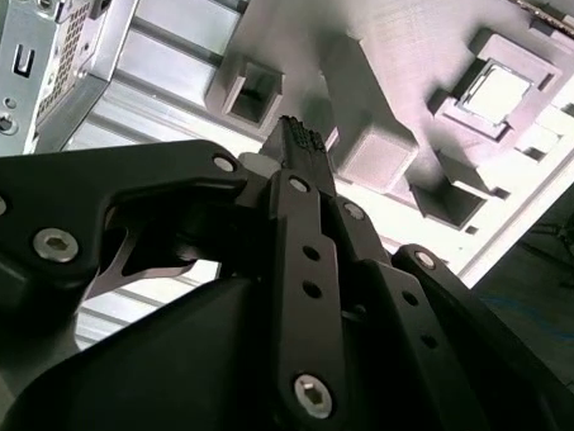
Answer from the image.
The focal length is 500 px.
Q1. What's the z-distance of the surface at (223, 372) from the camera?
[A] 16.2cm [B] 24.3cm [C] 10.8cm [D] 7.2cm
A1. [D] 7.2cm

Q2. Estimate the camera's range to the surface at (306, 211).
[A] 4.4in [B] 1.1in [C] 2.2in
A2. [A] 4.4in

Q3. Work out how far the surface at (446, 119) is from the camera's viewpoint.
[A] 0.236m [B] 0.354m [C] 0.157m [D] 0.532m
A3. [B] 0.354m

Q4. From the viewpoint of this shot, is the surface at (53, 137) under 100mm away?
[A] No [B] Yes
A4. [A] No

